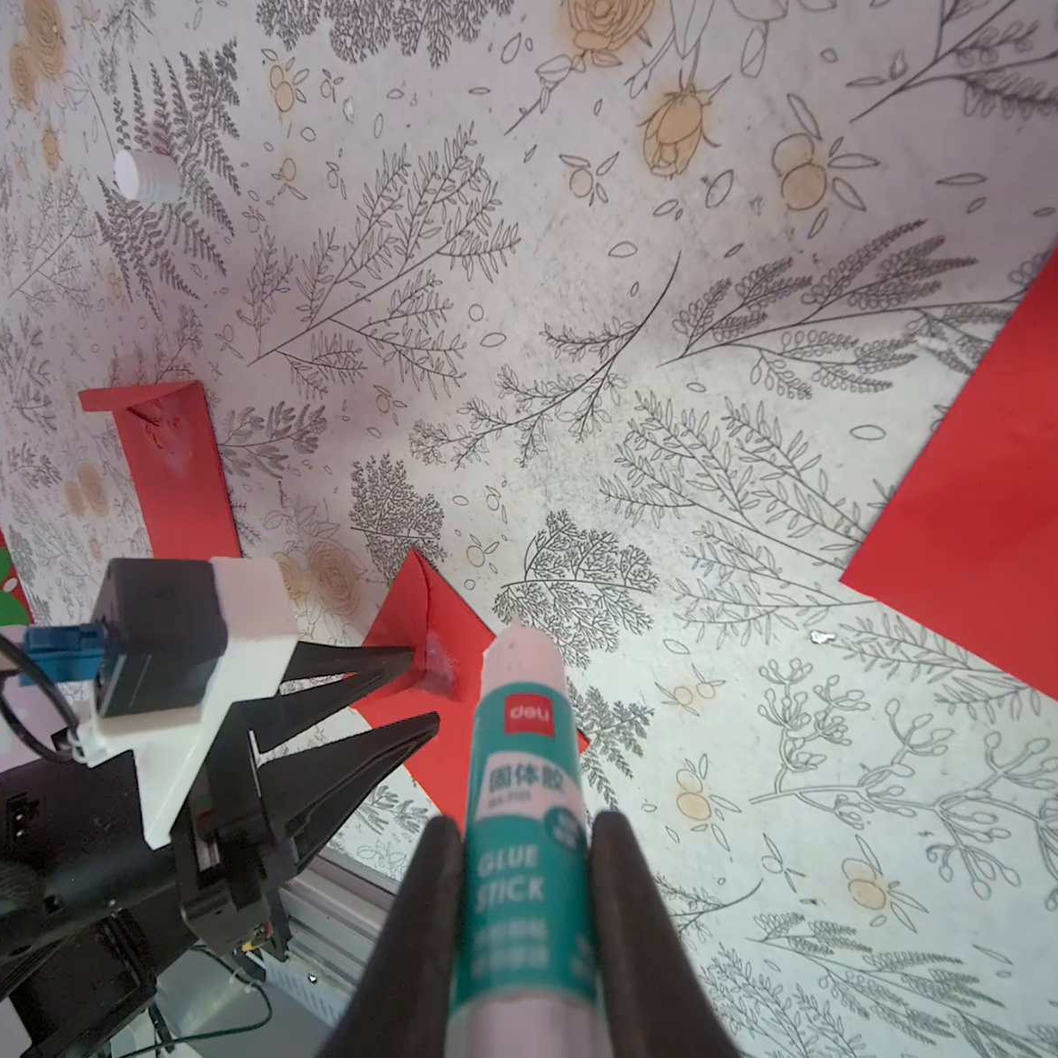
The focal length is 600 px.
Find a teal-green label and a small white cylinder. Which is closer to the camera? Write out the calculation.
Teal-green label: at (524, 903), depth ≈ 7.4 cm
Small white cylinder: at (148, 173), depth ≈ 28.3 cm
Comparison: 7.4 < 28.3
Answer: teal-green label
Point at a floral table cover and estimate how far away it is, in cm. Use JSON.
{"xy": [583, 270], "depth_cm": 19.5}
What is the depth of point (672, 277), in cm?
18.0
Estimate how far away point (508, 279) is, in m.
0.210
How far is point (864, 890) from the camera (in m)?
0.200
